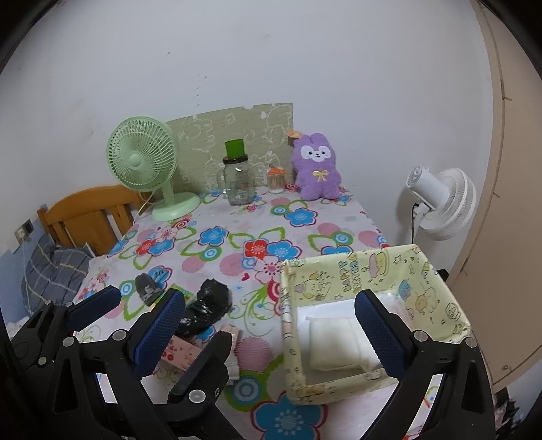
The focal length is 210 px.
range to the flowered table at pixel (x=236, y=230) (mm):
494
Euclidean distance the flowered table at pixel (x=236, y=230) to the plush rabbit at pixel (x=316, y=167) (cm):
29
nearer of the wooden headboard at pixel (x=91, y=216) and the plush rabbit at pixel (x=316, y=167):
plush rabbit
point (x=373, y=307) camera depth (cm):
9
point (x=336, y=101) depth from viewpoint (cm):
56
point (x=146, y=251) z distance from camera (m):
0.46
